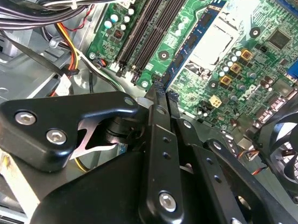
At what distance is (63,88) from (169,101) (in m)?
0.101

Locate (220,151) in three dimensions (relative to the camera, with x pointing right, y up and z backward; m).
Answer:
(0.038, -0.021, -0.115)

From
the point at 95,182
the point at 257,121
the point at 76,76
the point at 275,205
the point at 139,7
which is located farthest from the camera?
the point at 257,121

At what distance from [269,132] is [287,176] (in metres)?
0.054

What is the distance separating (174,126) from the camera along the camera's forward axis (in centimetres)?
12.2

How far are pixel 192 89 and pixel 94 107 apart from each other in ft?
0.660

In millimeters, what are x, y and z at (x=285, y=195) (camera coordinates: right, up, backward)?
(141, -86, -220)

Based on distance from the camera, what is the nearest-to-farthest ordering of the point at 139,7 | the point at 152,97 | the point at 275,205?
the point at 275,205 → the point at 152,97 → the point at 139,7

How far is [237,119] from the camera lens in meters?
0.302

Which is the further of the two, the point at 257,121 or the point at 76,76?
the point at 257,121

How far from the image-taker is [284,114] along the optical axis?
236 millimetres

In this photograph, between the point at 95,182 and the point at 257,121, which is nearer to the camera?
the point at 95,182

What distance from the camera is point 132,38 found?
237 millimetres

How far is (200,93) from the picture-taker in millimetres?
282

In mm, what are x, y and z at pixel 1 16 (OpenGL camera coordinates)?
(-114, 74, -161)

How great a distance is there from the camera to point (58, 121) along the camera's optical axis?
0.079 m

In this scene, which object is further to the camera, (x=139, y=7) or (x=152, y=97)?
(x=139, y=7)

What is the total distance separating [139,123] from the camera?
113 mm

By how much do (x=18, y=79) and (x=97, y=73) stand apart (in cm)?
10.9

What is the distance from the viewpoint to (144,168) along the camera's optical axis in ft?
0.250

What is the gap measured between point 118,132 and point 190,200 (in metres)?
0.050

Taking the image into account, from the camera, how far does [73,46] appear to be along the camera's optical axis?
228 mm

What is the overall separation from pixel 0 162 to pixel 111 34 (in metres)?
0.197
